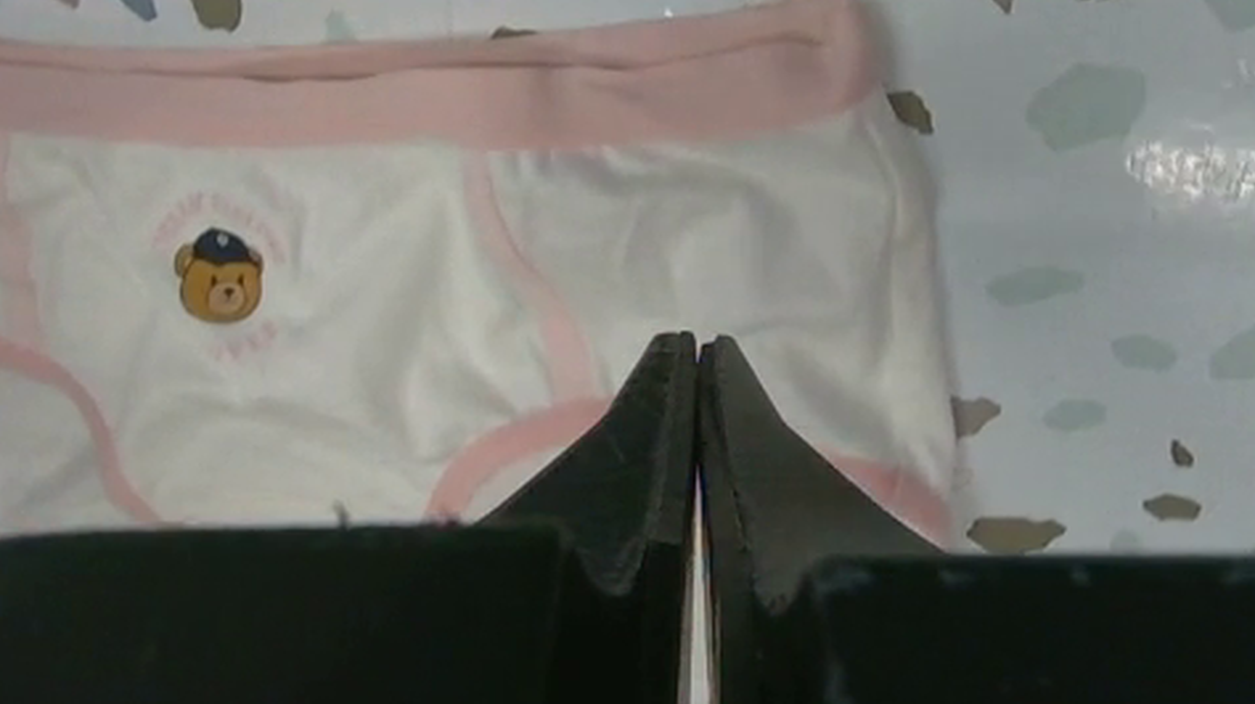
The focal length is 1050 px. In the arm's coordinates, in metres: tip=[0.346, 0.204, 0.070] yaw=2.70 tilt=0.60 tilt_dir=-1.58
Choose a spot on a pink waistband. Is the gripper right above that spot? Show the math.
Pink waistband: pixel (777, 67)
Going straight down, the gripper lands at: (783, 224)
Offset right in the image ≈ -0.002 m
Offset up in the image ≈ 0.031 m
Image right, in the arm's axes = (cos(yaw), sin(yaw)) = (cos(2.70), sin(2.70)) = (-0.904, 0.427)
Image up, in the arm's axes = (-sin(yaw), cos(yaw)) = (-0.427, -0.904)
Move = offset right * image right + offset up * image up = -0.002 * (-0.904, 0.427) + 0.031 * (-0.427, -0.904) = (-0.011, -0.029) m
Target = tip + move = (0.346, 0.204) + (-0.011, -0.029) = (0.335, 0.175) m
Length of the move = sqrt((-0.011)^2 + (-0.029)^2) = 0.031 m
Lined up (within 0.02 m)? 0.031 >= 0.02, so no
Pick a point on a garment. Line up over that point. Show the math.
Garment: pixel (329, 281)
Going straight down, the gripper lands at: (783, 224)
Offset right in the image ≈ -0.106 m
Offset up in the image ≈ -0.025 m
Image right, in the arm's axes = (cos(yaw), sin(yaw)) = (cos(2.70), sin(2.70)) = (-0.904, 0.427)
Image up, in the arm's axes = (-sin(yaw), cos(yaw)) = (-0.427, -0.904)
Move = offset right * image right + offset up * image up = -0.106 * (-0.904, 0.427) + (-0.025) * (-0.427, -0.904) = (0.106, -0.023) m
Target = tip + move = (0.346, 0.204) + (0.106, -0.023) = (0.452, 0.181) m
Length of the move = sqrt(0.106^2 + (-0.023)^2) = 0.108 m
Lined up to begin with (within 0.02 m)? 0.108 >= 0.02, so no
